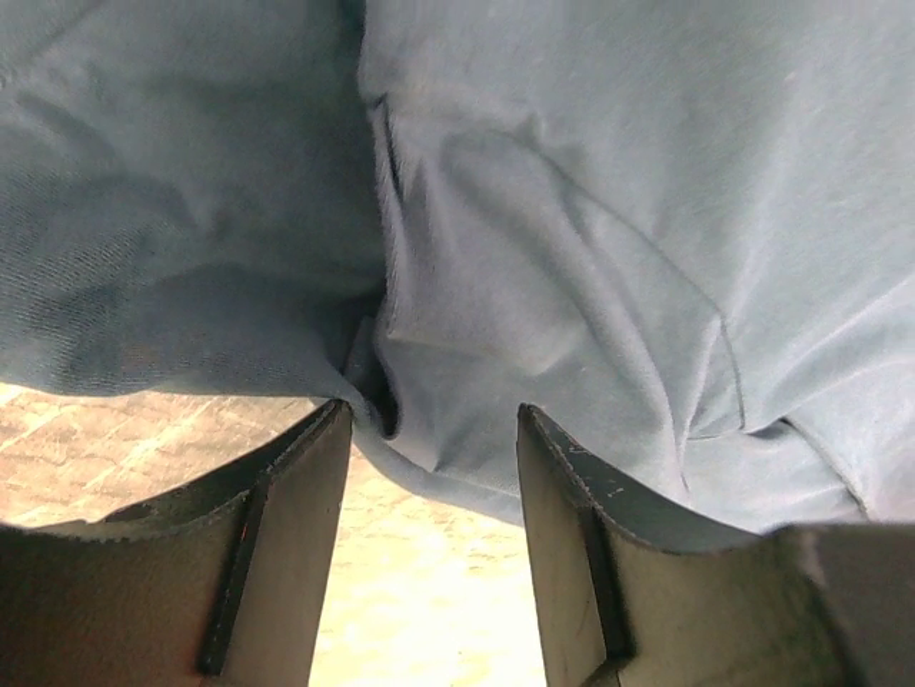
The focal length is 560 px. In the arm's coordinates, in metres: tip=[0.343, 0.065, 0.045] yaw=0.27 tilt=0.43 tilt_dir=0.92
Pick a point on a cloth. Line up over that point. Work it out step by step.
Cloth: pixel (624, 215)
Going straight down, the gripper lands at: (406, 356)
Gap right in the picture ~ 0.067 m
Gap up in the picture ~ 0.037 m
Picture right, in the arm's axes = (cos(yaw), sin(yaw)) = (cos(0.27), sin(0.27)) = (0.964, 0.267)
Picture up, in the arm's axes = (-sin(yaw), cos(yaw)) = (-0.267, 0.964)
Move = gap right * picture right + gap up * picture up = 0.067 * (0.964, 0.267) + 0.037 * (-0.267, 0.964) = (0.055, 0.054) m
Target = tip + move = (0.343, 0.065) + (0.055, 0.054) = (0.398, 0.119) m
Distance to move = sqrt(0.055**2 + 0.054**2) = 0.077 m
Lined up before the move (within 0.02 m)? 0.077 >= 0.02, so no
